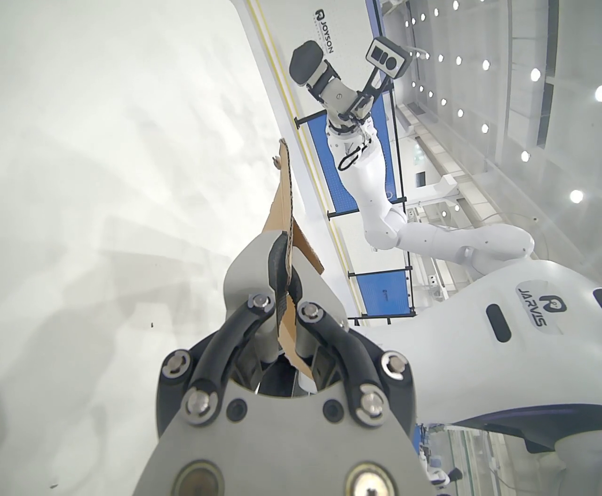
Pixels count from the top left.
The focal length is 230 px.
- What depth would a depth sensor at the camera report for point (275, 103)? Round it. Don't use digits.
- Two hundred forty-seven centimetres
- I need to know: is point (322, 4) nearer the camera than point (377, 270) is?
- Yes
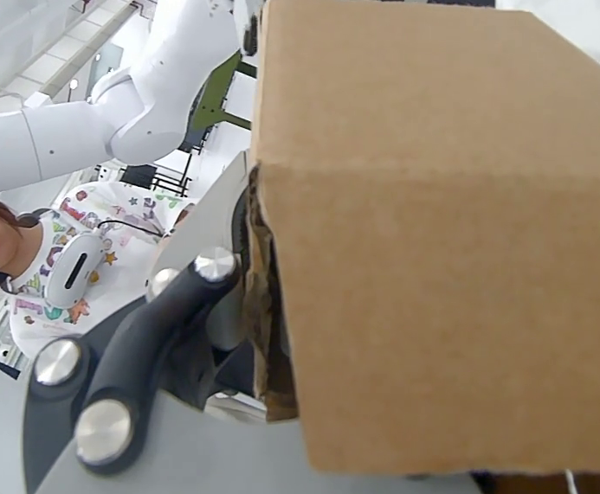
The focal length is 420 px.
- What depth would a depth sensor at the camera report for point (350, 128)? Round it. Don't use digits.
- Seven centimetres
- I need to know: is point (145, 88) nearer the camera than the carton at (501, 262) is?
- No
